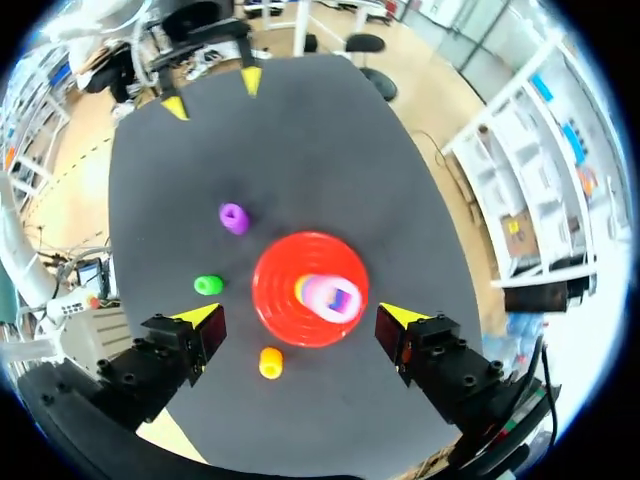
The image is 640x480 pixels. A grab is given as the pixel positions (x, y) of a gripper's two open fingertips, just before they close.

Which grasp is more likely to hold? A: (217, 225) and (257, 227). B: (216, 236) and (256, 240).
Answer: A

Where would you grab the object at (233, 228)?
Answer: [[223, 234], [250, 210]]

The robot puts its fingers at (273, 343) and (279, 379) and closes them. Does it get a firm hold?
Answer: Yes

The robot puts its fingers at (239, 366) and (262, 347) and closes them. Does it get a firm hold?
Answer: No

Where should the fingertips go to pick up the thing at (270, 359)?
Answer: [[253, 356], [289, 364]]

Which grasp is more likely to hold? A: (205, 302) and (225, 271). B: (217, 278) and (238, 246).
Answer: A

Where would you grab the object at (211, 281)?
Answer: [[211, 268], [214, 300]]

